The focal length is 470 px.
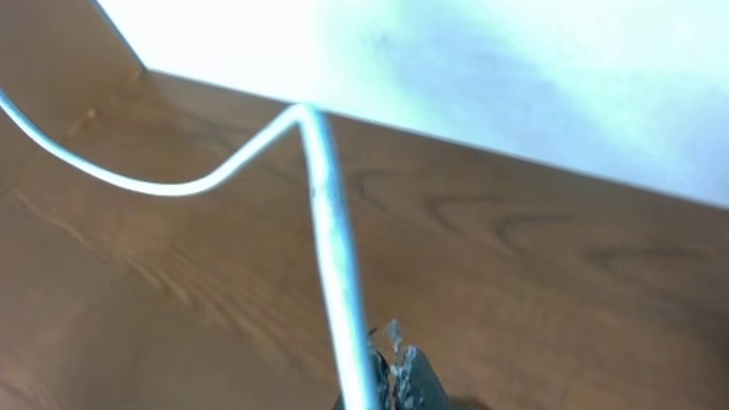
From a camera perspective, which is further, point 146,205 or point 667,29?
point 146,205

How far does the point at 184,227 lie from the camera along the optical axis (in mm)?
671

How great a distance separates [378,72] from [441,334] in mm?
337

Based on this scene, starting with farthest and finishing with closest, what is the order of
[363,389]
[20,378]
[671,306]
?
[20,378], [671,306], [363,389]

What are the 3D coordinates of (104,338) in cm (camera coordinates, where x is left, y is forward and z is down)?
(32.4, 58.8, 16.7)

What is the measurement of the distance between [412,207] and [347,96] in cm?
20.7

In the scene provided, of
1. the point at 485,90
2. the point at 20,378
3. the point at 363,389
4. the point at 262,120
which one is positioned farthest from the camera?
the point at 262,120

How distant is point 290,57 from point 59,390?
1.702 ft

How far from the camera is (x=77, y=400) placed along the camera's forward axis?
0.542m

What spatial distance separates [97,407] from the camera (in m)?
0.529

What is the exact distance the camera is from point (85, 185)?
0.793 m

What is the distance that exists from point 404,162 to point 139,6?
54.0 centimetres

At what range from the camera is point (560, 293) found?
46.6cm

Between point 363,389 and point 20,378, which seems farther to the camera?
point 20,378

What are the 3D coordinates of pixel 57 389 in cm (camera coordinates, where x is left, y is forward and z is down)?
(36.6, 56.0, 22.0)

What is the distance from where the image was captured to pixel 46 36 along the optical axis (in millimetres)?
837

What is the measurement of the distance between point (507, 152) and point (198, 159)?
473 mm

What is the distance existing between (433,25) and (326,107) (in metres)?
0.271

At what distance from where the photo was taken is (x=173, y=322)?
0.574m

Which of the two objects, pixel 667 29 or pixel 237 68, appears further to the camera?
pixel 237 68

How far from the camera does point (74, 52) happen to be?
87.8cm

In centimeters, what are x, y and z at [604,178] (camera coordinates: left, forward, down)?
(-28.0, 53.6, -3.1)

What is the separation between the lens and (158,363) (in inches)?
21.41
